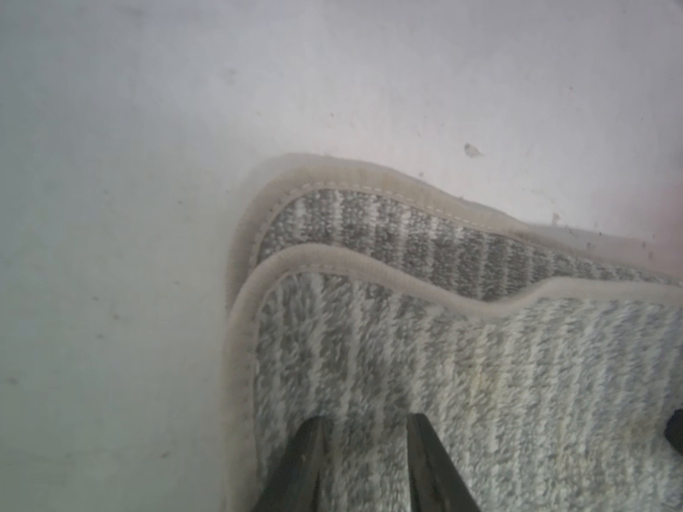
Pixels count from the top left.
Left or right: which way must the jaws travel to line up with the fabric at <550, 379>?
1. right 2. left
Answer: 1
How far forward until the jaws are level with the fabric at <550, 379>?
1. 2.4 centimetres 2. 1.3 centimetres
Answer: 1
